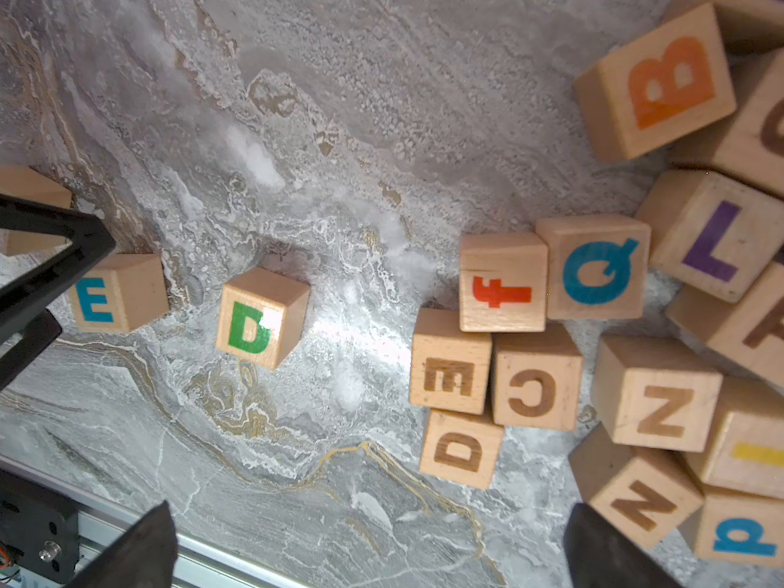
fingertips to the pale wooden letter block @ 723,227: 13 centimetres
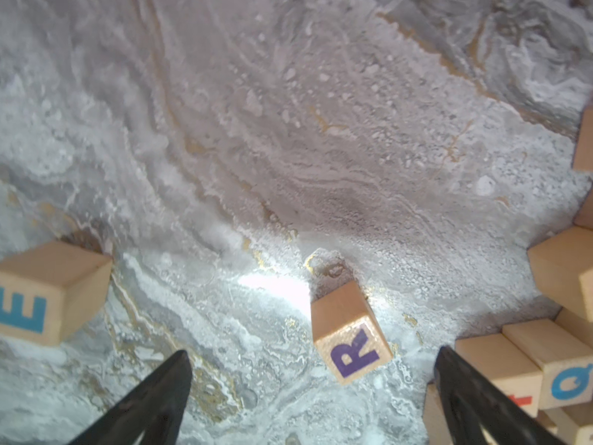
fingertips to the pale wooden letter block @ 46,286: 11 centimetres
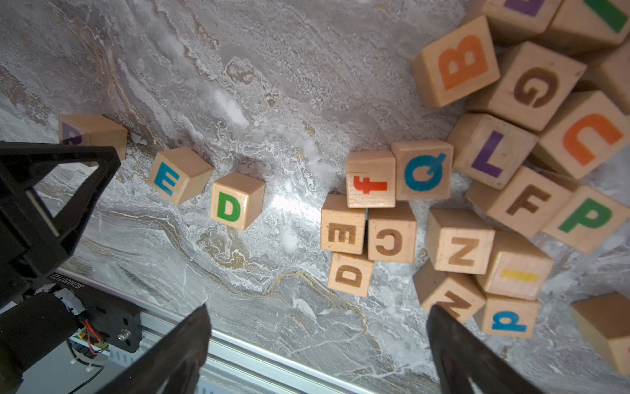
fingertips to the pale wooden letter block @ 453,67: 13 centimetres
